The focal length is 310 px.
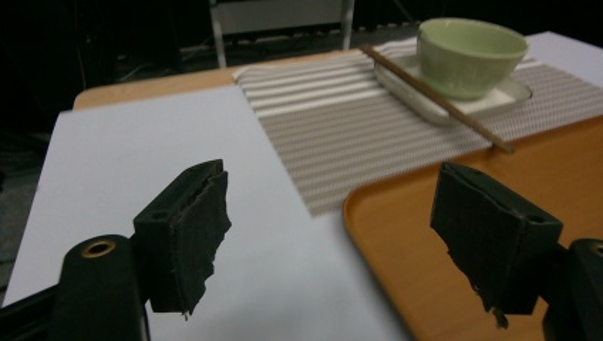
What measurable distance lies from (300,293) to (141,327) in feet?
0.517

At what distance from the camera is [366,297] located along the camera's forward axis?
19.2cm

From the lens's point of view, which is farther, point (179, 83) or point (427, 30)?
point (179, 83)

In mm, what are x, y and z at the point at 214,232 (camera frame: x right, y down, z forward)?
(-24, 17, 86)

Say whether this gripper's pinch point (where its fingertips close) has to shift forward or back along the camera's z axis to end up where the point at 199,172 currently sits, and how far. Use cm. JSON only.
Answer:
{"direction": "back", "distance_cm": 2.5}

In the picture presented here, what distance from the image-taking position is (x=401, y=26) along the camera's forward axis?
7.860ft

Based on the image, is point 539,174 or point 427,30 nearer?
point 539,174

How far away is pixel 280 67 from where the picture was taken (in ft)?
1.475

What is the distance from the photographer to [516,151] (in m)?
0.299

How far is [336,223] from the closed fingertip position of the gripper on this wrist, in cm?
12.6

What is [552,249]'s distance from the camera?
0.068 meters

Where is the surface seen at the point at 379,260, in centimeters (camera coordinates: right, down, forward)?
(5.2, 6.0, 20.7)

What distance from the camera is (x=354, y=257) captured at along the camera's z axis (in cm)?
21.2

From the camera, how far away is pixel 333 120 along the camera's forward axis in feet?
1.116

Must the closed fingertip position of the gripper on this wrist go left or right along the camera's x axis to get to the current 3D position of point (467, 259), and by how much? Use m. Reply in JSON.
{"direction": "right", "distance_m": 0.036}

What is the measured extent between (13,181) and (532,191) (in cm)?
152.9

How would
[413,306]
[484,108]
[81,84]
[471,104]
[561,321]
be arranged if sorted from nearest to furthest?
[561,321] → [413,306] → [484,108] → [471,104] → [81,84]

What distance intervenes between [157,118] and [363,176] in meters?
0.229

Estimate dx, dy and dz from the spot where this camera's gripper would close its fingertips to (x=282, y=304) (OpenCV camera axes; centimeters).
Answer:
(-2.1, 7.4, 7.4)

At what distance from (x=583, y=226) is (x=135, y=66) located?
204.8 centimetres

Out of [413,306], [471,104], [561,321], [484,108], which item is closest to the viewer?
[561,321]

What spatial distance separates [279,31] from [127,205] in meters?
2.129

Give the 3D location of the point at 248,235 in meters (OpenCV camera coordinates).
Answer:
(-0.039, 0.047, 0.225)

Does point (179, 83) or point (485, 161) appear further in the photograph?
point (179, 83)

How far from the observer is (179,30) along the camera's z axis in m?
1.820

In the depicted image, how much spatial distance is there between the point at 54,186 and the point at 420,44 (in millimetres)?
392

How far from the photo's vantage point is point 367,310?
0.609ft
